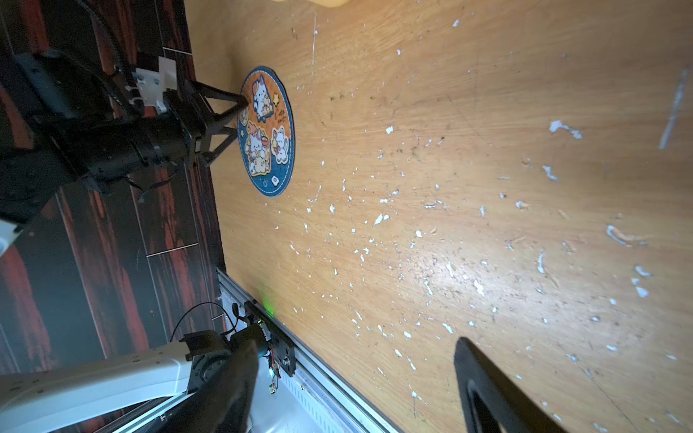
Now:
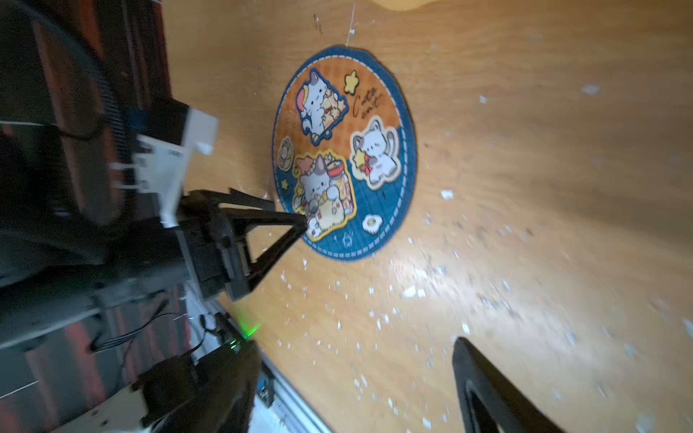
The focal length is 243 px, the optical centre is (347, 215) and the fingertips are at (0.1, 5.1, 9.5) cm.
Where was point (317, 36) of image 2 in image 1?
[295, 43]
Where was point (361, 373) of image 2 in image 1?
[356, 309]
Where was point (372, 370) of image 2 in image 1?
[363, 302]
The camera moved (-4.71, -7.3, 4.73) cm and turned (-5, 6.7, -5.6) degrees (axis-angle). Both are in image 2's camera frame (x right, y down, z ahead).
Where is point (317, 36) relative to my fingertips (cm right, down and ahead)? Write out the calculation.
Same point in image 1: (295, 43)
Lens distortion: small, but non-square pixels can throw off triangulation
Depth ≈ 20.9 cm
Right of the camera ≈ -2.6 cm
Down from the camera ≈ -14.4 cm
Offset = (right, down, depth) - fingertips = (-2.6, -14.4, 20.9) - (0.1, 5.1, 9.5) = (-2.7, -19.5, 11.4) cm
Between the fingers? no
